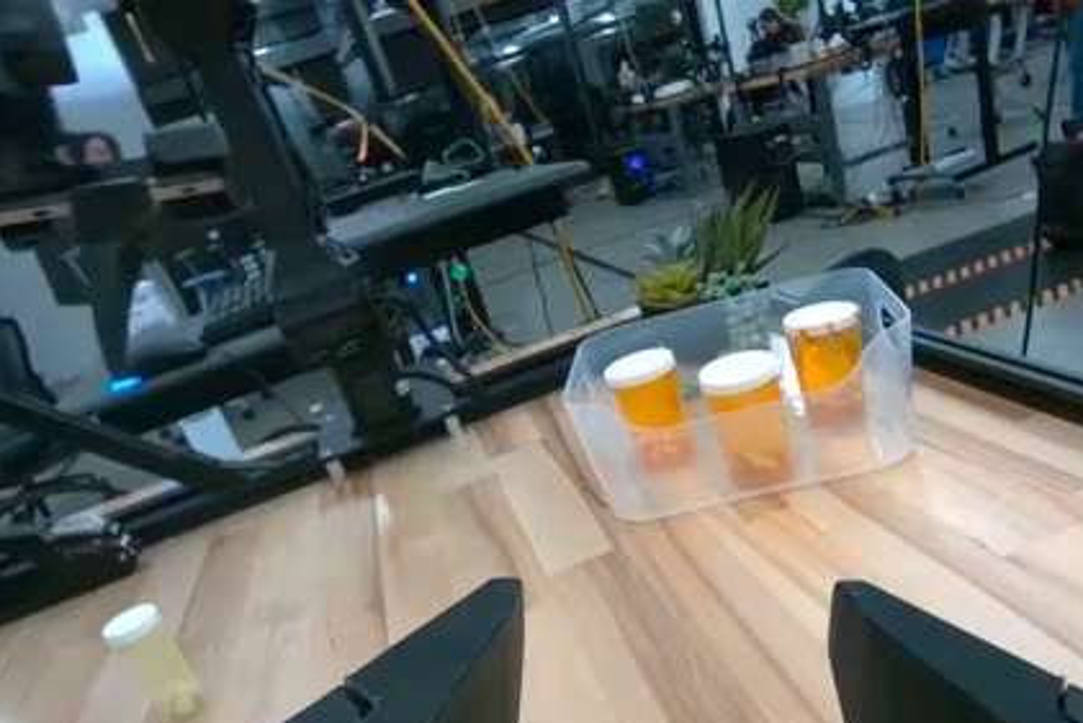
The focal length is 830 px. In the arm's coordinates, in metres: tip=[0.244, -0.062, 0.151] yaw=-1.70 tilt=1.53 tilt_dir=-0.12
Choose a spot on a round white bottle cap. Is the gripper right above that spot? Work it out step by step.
Round white bottle cap: pixel (829, 317)
Spot straight below the gripper: below the image
Gap right in the image ≈ 0.104 m
Gap up in the image ≈ 0.411 m
Image right, in the arm's axes = (cos(yaw), sin(yaw)) = (cos(-1.70), sin(-1.70)) = (-0.129, -0.992)
Image up, in the arm's axes = (-sin(yaw), cos(yaw)) = (0.992, -0.129)
Move = gap right × image right + gap up × image up = 0.104 × (-0.129, -0.992) + 0.411 × (0.992, -0.129) = (0.394, -0.156) m
New position = tip + move = (0.244, -0.062) + (0.394, -0.156) = (0.638, -0.218) m
Length of the move = √(0.394² + (-0.156)²) = 0.424 m
Lined up (within 0.02 m)? 0.424 ≥ 0.02, so no
